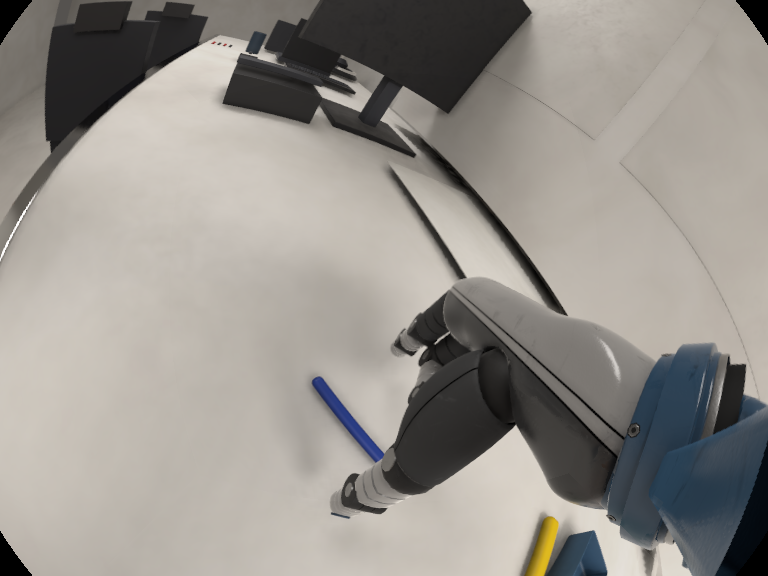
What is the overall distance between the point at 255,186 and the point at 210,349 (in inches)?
11.02

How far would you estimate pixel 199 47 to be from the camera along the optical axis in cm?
80.7

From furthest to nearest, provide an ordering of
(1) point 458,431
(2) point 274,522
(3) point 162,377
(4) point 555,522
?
(4) point 555,522
(3) point 162,377
(2) point 274,522
(1) point 458,431

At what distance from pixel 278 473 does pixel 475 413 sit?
0.603 feet

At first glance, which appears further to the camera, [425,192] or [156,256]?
[425,192]

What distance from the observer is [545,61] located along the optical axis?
59.0 cm

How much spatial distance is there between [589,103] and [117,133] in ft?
3.763

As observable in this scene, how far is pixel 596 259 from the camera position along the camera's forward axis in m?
0.568

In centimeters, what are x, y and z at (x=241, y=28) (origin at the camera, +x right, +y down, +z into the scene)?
(-213.5, -388.8, 236.6)

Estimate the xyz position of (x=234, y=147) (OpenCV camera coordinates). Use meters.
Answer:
(-0.282, -0.265, 0.416)

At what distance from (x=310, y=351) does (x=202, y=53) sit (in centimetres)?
149.4

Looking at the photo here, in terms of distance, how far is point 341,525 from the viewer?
0.561 ft

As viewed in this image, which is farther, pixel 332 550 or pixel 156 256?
pixel 156 256

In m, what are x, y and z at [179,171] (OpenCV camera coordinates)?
(-0.310, -0.177, 0.308)

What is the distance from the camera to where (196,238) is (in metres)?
0.268

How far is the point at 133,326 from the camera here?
17.3 cm

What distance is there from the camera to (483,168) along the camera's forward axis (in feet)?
2.757

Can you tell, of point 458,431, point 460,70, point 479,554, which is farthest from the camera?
point 460,70

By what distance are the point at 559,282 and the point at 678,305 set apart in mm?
355

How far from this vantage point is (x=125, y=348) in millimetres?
159

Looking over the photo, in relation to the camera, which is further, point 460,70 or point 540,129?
point 460,70

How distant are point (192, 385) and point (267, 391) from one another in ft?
0.227

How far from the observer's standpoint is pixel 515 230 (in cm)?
76.1
